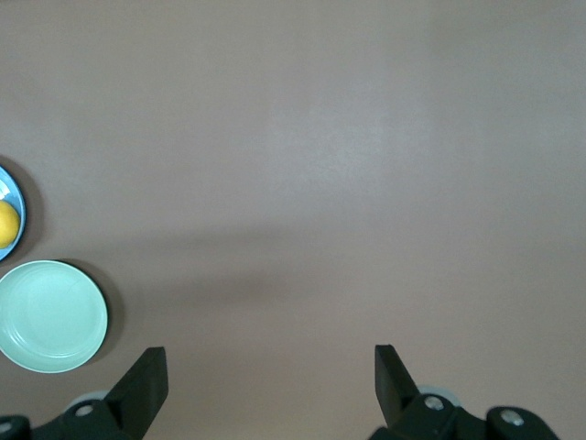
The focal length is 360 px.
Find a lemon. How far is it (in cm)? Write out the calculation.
Pixel: (8, 223)
Endpoints: (10, 204), (10, 244)
Size in pixels = 244 - 204 = 40 px
Real size ~ 6.5 cm
Depth = focal length * real size / size in pixels = 360 * 6.5 / 40 = 58.5 cm
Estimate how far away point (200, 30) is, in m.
0.576
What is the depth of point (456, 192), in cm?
61.3
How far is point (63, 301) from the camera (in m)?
0.616
